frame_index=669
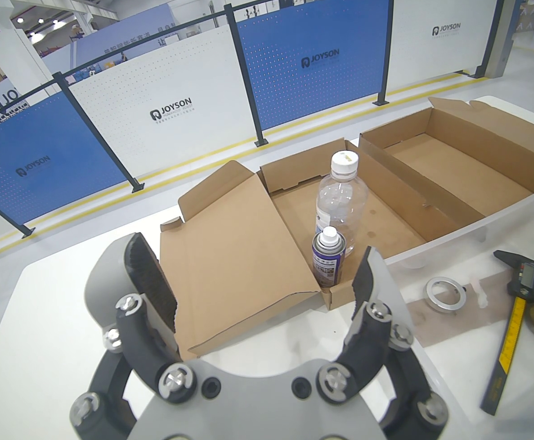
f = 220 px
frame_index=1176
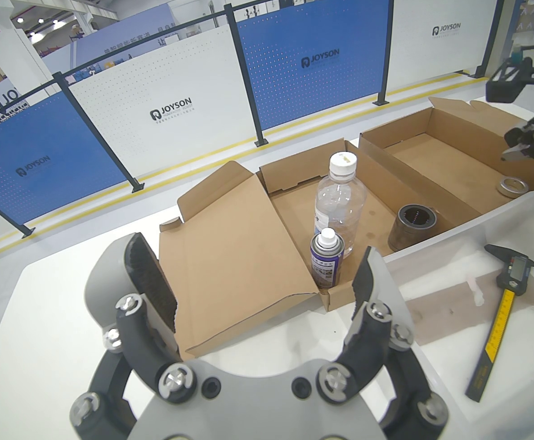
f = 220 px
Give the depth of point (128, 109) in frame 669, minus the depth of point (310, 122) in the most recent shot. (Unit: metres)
-0.61 m.
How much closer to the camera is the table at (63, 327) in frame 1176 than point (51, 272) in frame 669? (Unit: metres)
0.12 m.
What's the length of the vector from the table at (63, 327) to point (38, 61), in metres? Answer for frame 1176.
2.73 m.
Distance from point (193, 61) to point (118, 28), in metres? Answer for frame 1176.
0.80 m.
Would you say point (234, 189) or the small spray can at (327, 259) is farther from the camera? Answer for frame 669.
Point (234, 189).
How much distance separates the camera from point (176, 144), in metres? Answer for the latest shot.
2.25 m.
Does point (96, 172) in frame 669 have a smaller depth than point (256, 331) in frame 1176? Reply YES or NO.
NO.
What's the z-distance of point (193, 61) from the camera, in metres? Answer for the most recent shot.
1.86 m.
